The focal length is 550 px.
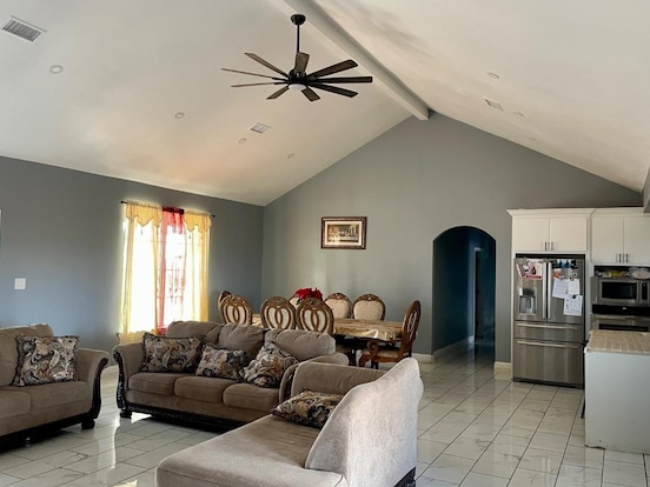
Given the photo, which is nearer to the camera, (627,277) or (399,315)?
(627,277)

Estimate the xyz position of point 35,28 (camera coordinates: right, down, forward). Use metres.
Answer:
(-2.29, -1.70, 4.38)

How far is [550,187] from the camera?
798 centimetres

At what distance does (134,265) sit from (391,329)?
3618 millimetres

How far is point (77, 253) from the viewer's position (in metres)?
6.72

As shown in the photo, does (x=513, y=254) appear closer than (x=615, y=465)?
No

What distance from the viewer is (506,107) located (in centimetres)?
590

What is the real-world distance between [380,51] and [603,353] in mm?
3656

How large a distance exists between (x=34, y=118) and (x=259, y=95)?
2.52 meters

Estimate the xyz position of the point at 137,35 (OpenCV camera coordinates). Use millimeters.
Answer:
(-1662, -1837, 4902)

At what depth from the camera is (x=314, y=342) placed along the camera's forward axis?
481 centimetres

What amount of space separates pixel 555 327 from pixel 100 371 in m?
5.52

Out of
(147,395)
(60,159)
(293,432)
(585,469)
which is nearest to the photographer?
(293,432)

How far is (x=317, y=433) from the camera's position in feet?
11.2

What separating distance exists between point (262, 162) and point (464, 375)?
4.37 meters

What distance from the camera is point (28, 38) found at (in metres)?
4.46

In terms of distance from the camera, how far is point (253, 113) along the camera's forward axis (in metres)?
7.12

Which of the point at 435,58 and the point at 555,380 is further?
the point at 555,380

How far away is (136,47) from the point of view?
16.6 feet

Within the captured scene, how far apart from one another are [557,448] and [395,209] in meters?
5.10

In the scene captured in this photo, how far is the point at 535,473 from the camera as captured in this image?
4.04 m

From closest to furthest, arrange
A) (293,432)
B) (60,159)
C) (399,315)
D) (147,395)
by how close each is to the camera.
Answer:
(293,432)
(147,395)
(60,159)
(399,315)

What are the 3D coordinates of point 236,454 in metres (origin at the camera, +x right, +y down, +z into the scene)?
(-0.48, 1.13, 2.93)
